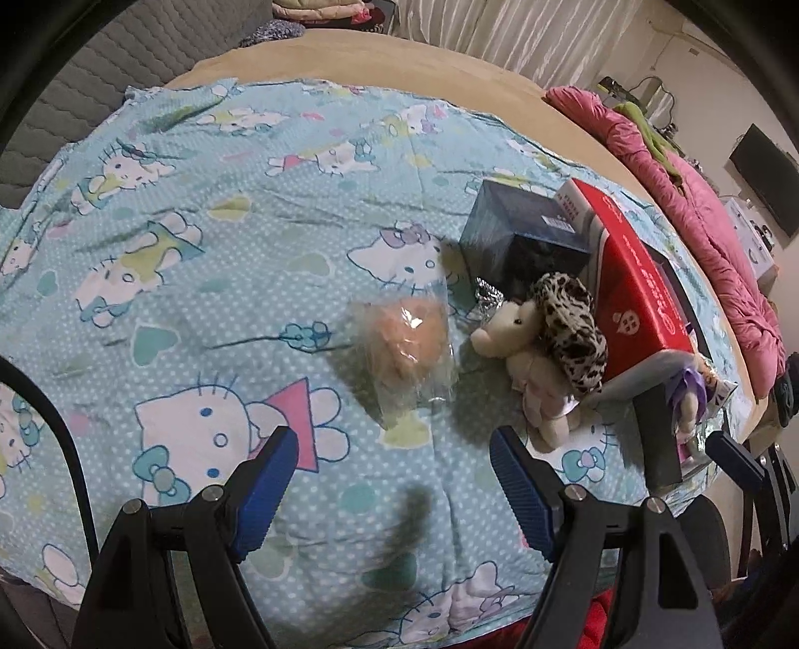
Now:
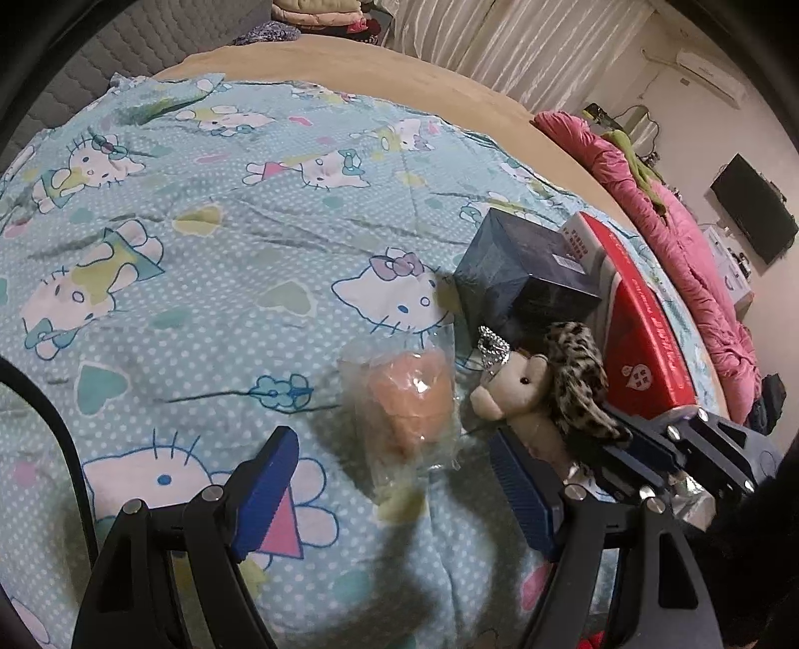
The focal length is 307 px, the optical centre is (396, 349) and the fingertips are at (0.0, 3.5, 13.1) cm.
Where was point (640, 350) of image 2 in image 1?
[629, 298]
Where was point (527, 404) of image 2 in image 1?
[520, 342]
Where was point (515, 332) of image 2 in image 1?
[514, 288]
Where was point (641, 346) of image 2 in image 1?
[630, 294]
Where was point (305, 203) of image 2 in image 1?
[322, 189]
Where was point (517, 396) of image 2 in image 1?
[511, 335]
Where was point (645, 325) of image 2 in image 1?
[633, 275]
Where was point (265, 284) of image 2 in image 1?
[291, 255]
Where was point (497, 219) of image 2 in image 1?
[489, 188]
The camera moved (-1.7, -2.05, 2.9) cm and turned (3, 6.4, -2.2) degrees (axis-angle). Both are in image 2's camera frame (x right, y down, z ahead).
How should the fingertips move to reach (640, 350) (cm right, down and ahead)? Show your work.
Same point in image 1: (629, 298)
Lens distortion: too large to triangulate
Estimated depth ≈ 14.7 cm
Right of the camera ≈ 15.3 cm
Down from the camera ≈ 0.1 cm
Offset = (right, down, depth) - fingertips = (15.3, 0.1, 14.7) - (0.0, 3.5, 13.1) = (15.3, -3.4, 1.6) cm
If I closed now, would that point be between the fingertips? no
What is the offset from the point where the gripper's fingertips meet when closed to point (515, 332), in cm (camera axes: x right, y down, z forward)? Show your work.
Same point in image 1: (514, 288)
Lens distortion: small
Without the rotation = (514, 288) rotated by (-3, -6.4, 2.2) degrees = (477, 310)
Disparity in x = 477 - 515 = -38 px
Pixels from centre = 477 - 396 = 81 px
Depth = (focal length * move right - pixels from centre * move ahead) / disparity = (307 * (-1.7) - 81 * 2.9) / (-38) = (-521.9 - 234.9) / (-38) = -756.8 / (-38) = 19.9 cm
Right of the camera ≈ 8.1 cm
Down from the camera ≈ -1.1 cm
Offset = (right, down, depth) - fingertips = (8.1, -1.1, 19.9) - (0.0, 3.5, 13.1) = (8.1, -4.6, 6.8) cm
If I closed now, would that point be between the fingertips? no
